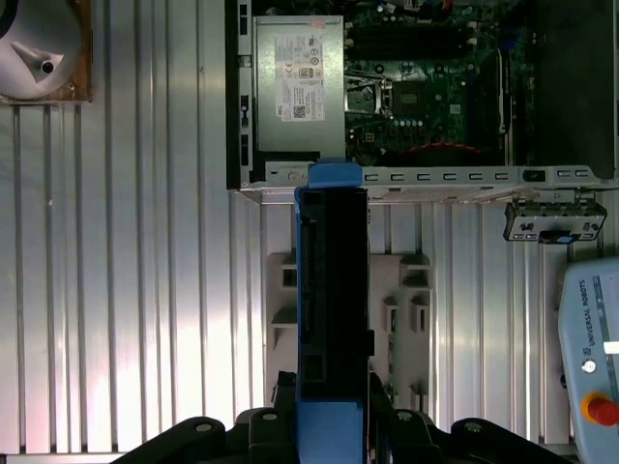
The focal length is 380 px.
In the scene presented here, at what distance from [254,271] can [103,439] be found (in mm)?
299

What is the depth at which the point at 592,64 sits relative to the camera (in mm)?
369

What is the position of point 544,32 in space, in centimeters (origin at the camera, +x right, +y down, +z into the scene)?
(27.9, -24.3, 45.0)

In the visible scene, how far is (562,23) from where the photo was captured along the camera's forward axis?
41.7cm

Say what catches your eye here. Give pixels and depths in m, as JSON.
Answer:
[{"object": "table", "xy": [145, 289], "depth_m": 0.491}, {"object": "disk", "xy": [333, 289], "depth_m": 0.128}]

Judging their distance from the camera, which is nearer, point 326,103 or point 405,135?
point 326,103

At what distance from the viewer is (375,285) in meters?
0.488

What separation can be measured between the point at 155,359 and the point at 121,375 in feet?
0.163

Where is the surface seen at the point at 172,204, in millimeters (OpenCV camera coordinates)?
(-176, -41, 489)

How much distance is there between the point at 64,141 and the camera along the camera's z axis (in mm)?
487

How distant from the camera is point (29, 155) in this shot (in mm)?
487

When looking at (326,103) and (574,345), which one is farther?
(574,345)

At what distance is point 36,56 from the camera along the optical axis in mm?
434

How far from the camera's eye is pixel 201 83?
488mm

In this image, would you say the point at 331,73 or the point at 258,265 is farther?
the point at 258,265

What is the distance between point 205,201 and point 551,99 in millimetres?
430

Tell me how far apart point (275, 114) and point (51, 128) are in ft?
1.120

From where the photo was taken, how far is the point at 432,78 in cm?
47.0
